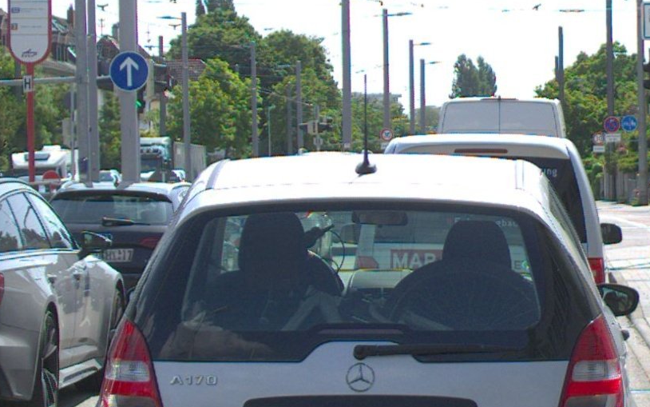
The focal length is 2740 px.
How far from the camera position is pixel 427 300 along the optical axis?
880 cm

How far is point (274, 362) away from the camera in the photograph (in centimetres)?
797

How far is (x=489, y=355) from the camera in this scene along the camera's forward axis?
26.0 feet

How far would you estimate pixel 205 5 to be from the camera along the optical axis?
41153mm

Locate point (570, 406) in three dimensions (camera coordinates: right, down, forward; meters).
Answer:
(0.71, 0.58, 7.87)

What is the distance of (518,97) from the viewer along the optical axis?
36719mm

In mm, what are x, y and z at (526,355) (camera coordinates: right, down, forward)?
(583, 436, 7883)

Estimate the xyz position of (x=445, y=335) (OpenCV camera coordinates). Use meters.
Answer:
(0.40, 0.44, 9.11)

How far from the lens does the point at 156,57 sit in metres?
41.5

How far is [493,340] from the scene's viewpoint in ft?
26.0

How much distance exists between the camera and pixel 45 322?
15602mm

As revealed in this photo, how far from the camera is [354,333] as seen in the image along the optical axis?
28.3 ft
